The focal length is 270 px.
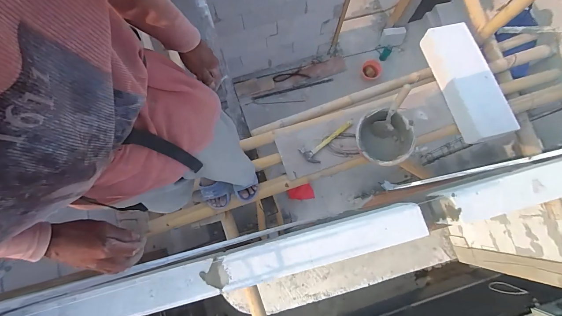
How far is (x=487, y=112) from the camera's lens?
1.199 metres

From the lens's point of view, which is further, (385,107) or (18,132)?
(385,107)

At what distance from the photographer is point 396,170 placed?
274.3 centimetres

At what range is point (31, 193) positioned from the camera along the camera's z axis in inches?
9.09

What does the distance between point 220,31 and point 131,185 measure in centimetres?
216.5

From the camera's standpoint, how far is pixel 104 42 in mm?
211

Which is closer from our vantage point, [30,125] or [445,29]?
[30,125]

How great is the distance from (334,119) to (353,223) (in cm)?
67.0

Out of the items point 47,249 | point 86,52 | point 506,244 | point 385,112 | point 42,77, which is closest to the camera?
point 42,77

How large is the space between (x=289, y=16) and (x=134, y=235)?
2.329 metres

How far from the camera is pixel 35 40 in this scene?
0.571 feet

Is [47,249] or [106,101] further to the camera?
[47,249]

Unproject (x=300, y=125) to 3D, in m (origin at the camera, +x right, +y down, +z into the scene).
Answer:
(0.096, -0.161, 1.339)

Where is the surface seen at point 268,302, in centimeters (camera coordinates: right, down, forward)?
(-12.3, 136.8, 258.5)

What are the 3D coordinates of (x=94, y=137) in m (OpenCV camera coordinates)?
(-0.179, -0.019, 0.263)

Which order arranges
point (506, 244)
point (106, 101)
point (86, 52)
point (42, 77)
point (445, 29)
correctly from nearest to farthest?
point (42, 77), point (86, 52), point (106, 101), point (445, 29), point (506, 244)

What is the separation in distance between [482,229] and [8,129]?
2.828 meters

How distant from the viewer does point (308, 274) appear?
2.721 meters

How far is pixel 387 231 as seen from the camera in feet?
2.483

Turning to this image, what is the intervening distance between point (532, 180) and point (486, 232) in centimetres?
181.2

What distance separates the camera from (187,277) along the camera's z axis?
74.2cm

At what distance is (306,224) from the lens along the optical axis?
2.967 ft

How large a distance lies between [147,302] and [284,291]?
213.4cm
